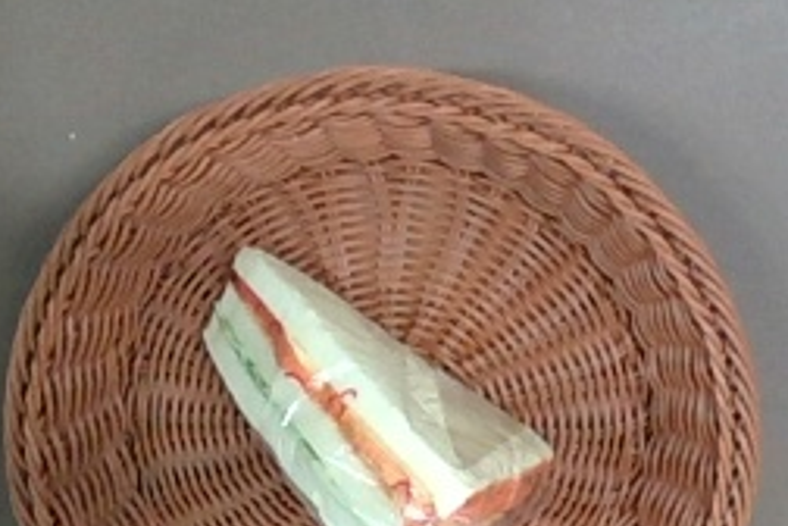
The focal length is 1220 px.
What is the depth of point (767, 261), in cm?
51.1
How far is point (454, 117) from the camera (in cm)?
43.7
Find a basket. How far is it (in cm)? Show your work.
Pixel: (451, 205)
Edges: (7, 427), (758, 427)
Size in the image = 758 − 7 = 751 px
Real size ≈ 28.8 cm
Distance from the camera = focal length × real size ÷ size in the image = 1220 × 28.8 ÷ 751 = 46.8 cm
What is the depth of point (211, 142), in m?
0.44
